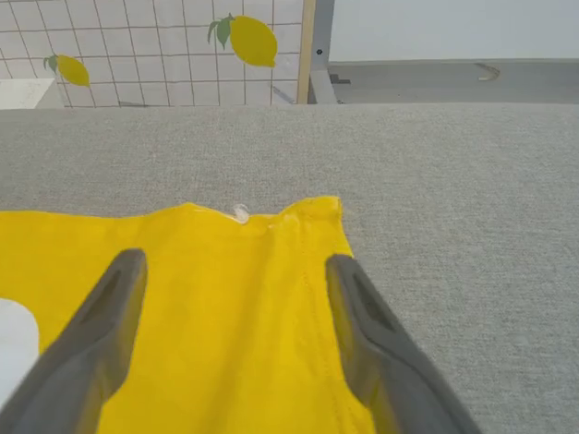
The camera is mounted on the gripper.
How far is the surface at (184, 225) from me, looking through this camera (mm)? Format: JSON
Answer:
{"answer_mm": 227}
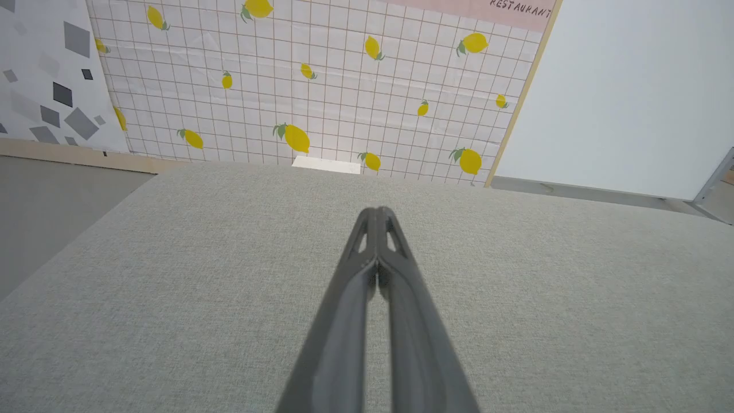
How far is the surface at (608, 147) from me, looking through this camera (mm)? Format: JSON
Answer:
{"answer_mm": 1131}
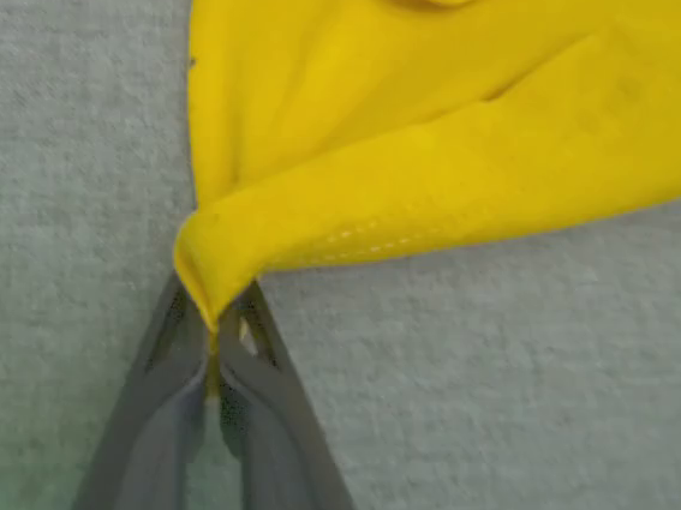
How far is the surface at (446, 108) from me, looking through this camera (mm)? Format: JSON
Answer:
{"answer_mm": 127}
